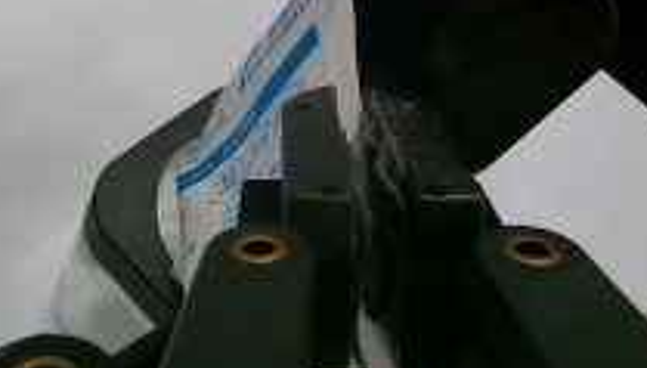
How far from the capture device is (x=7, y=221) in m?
0.23

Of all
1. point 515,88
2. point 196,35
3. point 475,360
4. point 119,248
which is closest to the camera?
point 475,360

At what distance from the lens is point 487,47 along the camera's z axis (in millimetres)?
187

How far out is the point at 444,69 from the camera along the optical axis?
19.4 cm

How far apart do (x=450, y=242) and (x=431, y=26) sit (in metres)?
0.12

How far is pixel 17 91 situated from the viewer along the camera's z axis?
25.9 cm

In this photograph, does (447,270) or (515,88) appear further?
(515,88)

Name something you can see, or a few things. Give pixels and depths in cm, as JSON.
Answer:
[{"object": "black container", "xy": [131, 230], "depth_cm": 16.5}]

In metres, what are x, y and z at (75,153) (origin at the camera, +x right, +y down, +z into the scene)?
(-0.097, -0.012, 0.258)

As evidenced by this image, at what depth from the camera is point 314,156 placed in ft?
0.30

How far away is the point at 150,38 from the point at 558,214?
229mm

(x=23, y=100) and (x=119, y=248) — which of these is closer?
(x=119, y=248)

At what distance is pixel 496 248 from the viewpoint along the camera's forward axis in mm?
79

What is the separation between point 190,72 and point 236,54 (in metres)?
0.03

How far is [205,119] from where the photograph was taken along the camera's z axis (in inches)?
7.52

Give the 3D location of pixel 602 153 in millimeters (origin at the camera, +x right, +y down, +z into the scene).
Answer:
(165, -19, 409)

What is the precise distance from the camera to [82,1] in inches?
11.61

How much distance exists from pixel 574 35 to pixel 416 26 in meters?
0.04
